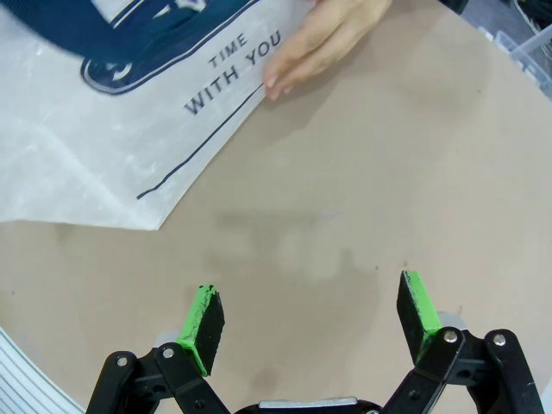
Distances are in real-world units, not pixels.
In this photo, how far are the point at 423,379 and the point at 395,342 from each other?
206 millimetres

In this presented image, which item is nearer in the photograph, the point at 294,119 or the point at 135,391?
the point at 135,391

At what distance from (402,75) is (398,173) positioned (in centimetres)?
10.3

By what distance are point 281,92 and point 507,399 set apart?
249 mm

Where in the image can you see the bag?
(103, 147)

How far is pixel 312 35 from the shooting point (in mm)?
194

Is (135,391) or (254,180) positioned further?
(254,180)

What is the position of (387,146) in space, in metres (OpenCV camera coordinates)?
(0.100, -0.060, 0.265)

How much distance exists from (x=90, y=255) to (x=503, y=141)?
0.432 meters

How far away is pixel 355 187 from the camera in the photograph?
0.259 metres

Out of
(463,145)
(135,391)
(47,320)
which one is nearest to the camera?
(135,391)

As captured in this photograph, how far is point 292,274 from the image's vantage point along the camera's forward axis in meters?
0.249

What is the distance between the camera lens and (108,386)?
0.073 m

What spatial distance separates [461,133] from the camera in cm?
27.3

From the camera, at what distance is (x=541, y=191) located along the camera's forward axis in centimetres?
27.8

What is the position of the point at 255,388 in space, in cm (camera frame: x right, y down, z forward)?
(-1.8, 14.9, 23.8)

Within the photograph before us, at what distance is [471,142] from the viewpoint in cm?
27.3

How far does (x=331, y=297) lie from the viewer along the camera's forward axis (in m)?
0.250
